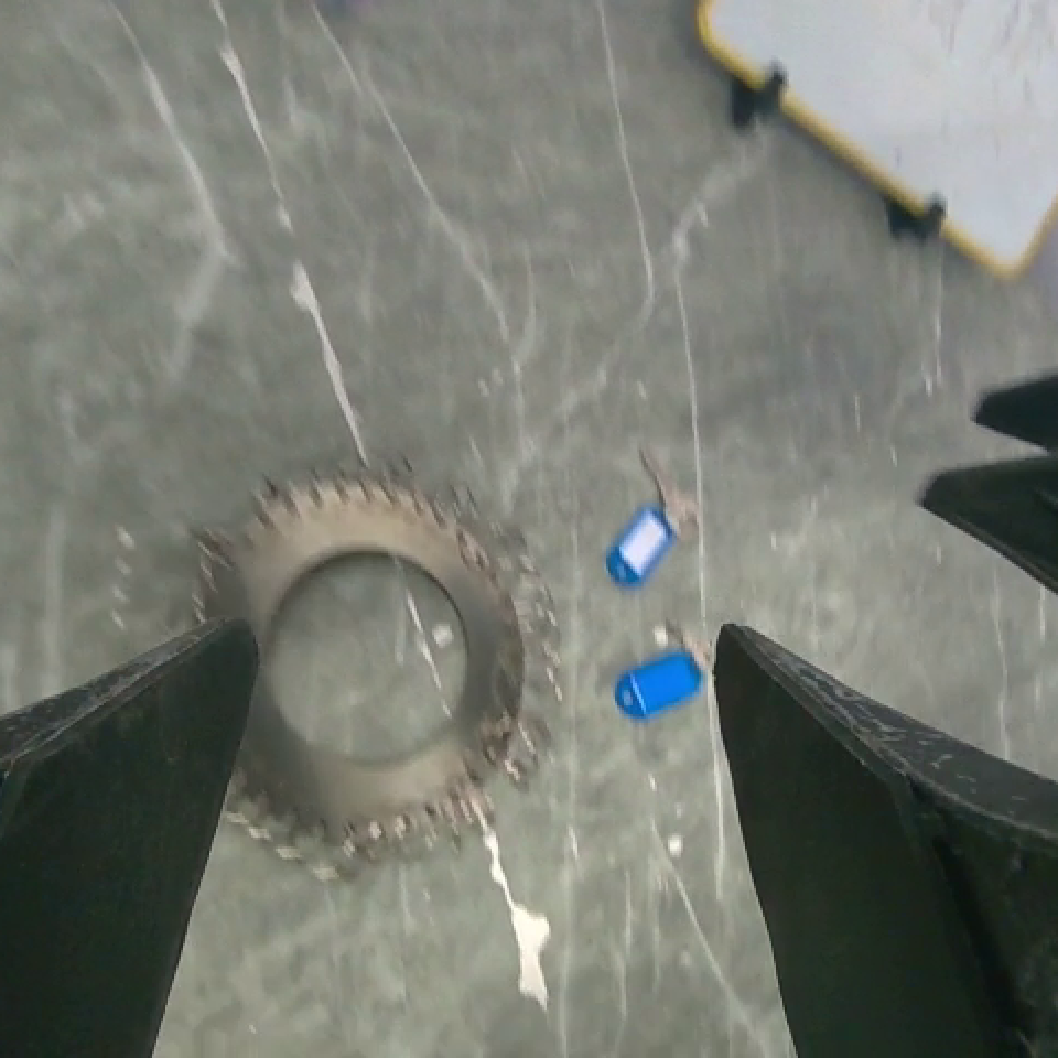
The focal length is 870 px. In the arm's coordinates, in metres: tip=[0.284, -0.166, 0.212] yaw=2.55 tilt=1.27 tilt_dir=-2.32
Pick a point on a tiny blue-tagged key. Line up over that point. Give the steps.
Tiny blue-tagged key: pixel (666, 682)
Spot straight below the gripper: (279, 758)
Error right in the image ≈ 0.174 m
Error up in the image ≈ 0.044 m
Image right, in the arm's axes = (cos(yaw), sin(yaw)) = (cos(2.55), sin(2.55)) = (-0.830, 0.558)
Image up, in the arm's axes = (-sin(yaw), cos(yaw)) = (-0.558, -0.830)
Move = error right × image right + error up × image up = 0.174 × (-0.830, 0.558) + 0.044 × (-0.558, -0.830) = (-0.169, 0.061) m
Target = tip + move = (0.284, -0.166) + (-0.169, 0.061) = (0.115, -0.105) m
Length of the move = √((-0.169)² + 0.061²) = 0.180 m
Lined up before the move (within 0.02 m)? 0.180 ≥ 0.02, so no
